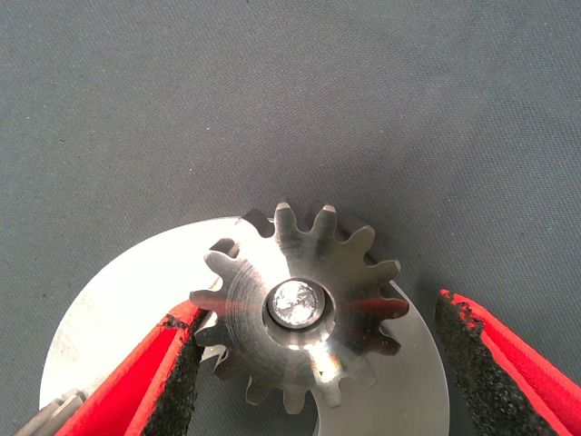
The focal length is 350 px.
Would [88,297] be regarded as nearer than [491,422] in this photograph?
No

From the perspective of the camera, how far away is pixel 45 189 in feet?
0.353

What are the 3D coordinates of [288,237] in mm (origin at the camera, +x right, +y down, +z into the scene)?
(-2, 5, 78)

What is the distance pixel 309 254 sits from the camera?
3.06 inches

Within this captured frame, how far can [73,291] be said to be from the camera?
0.361 ft

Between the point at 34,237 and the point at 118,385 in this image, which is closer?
the point at 118,385

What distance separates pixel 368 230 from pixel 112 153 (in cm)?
8.3

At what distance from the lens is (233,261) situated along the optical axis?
78 mm

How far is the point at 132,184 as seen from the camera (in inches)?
4.29

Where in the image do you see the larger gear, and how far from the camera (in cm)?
(300, 308), 8.0 cm

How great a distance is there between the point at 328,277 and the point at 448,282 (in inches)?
2.25

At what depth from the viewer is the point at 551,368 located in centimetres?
6.5

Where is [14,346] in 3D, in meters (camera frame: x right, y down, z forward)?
(-0.089, 0.042, 0.109)

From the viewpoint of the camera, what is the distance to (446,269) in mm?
114

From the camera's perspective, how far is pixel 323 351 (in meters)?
0.079

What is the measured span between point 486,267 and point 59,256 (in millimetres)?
138

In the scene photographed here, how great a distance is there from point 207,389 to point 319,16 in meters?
0.129

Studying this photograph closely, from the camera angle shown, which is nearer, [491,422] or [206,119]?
[491,422]
